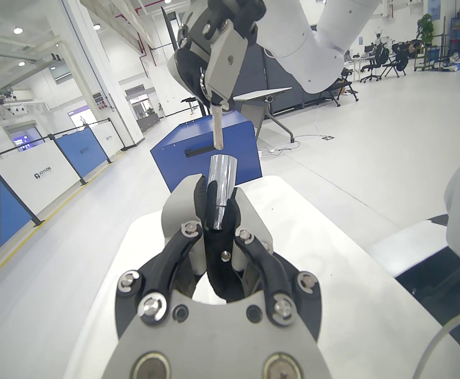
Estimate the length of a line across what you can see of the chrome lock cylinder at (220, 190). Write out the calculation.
Real size ≈ 4.9 cm
Endpoints: (216, 228), (224, 154)
Apparent size = sqrt((224 - 216)^2 + (228 - 154)^2) = 74 px
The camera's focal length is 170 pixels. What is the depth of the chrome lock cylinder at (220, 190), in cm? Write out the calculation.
Distance = focal length * real size / apparent size = 170 * 4.9 / 74 = 11.3 cm
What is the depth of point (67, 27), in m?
3.59
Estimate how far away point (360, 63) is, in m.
4.60
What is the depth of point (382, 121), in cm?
228.4
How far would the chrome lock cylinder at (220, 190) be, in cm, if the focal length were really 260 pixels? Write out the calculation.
Distance = focal length * real size / apparent size = 260 * 4.9 / 74 = 17.2 cm
